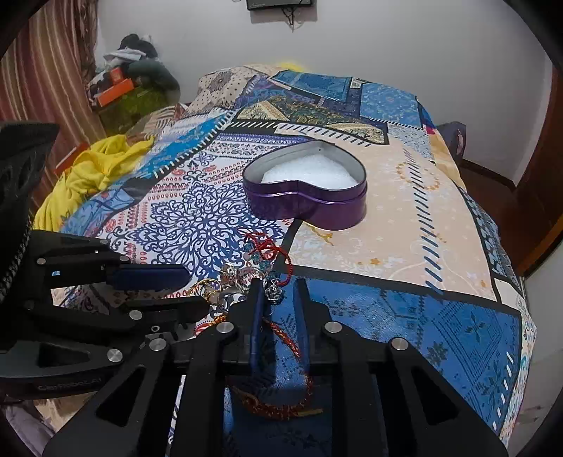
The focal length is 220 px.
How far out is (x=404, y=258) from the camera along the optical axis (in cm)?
12.5

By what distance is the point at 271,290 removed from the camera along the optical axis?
0.13 meters

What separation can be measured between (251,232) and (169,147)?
218 mm

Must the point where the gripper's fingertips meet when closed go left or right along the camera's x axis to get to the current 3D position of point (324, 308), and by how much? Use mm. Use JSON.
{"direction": "right", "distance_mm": 22}

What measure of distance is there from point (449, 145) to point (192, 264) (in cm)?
140.6

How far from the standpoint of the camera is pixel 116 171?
45.1cm

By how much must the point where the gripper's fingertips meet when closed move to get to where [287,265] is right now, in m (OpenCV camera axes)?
(0.008, -0.016, 0.011)

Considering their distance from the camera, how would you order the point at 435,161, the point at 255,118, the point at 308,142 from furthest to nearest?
the point at 435,161, the point at 255,118, the point at 308,142

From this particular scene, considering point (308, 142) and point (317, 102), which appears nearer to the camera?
point (308, 142)

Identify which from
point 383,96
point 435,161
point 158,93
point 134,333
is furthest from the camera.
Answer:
point 158,93

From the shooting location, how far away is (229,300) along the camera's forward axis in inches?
5.09

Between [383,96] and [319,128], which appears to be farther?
[383,96]

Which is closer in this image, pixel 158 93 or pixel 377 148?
pixel 377 148

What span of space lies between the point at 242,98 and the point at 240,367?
1.784 feet

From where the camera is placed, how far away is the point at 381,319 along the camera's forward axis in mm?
100

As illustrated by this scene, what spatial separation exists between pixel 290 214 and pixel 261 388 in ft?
0.41

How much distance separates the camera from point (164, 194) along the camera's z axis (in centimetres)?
21.2

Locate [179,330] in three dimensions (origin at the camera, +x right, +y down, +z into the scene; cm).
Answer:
(-5.7, 5.9, 11.4)

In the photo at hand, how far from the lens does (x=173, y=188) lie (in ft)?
0.72

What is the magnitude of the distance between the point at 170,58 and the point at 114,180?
4.665 ft

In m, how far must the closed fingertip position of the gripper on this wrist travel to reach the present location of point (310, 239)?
0.05

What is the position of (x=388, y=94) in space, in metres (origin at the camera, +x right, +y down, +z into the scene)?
(0.361, -0.438, 0.512)

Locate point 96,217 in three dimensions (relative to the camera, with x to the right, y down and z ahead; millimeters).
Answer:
(-183, -15, 168)

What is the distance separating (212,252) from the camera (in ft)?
0.52

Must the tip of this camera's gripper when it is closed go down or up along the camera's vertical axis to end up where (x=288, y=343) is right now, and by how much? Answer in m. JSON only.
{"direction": "down", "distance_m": 0.022}

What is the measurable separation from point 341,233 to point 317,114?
0.787 ft

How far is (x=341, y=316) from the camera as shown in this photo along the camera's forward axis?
0.353ft
